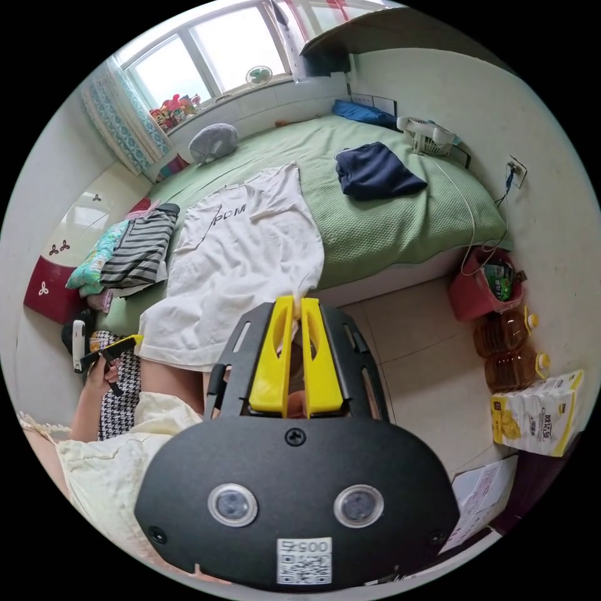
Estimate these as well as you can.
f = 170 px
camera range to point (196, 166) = 1.176 metres
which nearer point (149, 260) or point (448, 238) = Point (448, 238)
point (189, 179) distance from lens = 1.046 metres
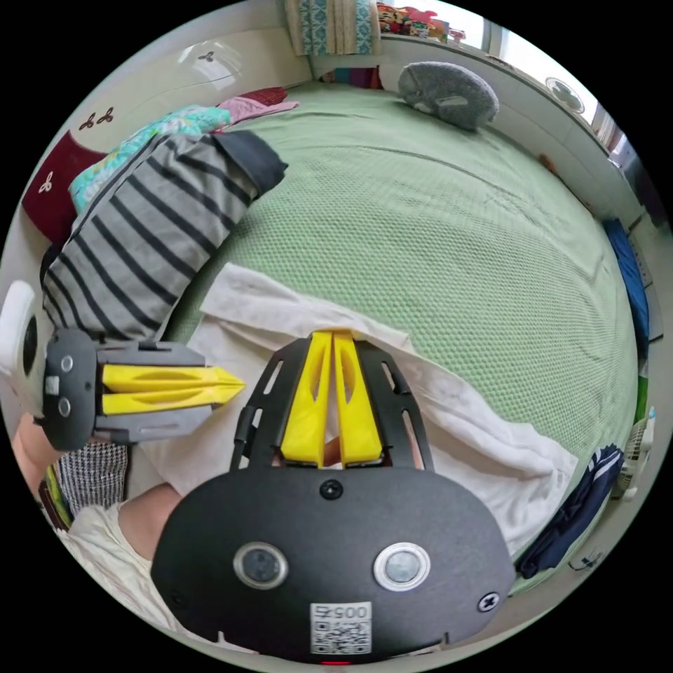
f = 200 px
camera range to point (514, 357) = 0.192 metres
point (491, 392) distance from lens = 0.186 metres
